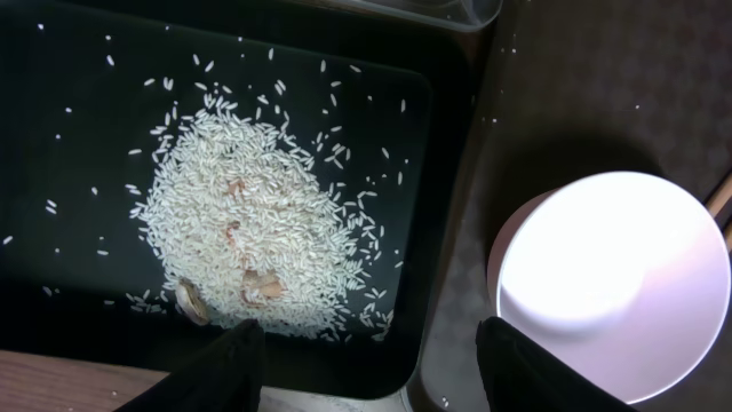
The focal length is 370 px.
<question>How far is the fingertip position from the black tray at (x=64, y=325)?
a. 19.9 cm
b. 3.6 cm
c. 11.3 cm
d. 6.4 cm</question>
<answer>a</answer>
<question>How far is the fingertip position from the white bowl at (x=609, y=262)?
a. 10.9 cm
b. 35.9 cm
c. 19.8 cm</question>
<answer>c</answer>
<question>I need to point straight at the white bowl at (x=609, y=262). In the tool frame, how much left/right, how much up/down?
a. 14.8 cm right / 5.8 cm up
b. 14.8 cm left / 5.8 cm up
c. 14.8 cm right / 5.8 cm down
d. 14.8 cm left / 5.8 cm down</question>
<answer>c</answer>
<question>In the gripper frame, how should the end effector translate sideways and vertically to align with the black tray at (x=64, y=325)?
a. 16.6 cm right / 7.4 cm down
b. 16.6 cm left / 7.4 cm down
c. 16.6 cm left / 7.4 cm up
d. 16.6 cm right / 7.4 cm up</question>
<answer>b</answer>
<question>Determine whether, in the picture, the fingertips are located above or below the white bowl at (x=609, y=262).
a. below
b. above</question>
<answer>a</answer>
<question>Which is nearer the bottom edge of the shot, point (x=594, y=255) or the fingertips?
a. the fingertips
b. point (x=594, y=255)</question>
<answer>a</answer>
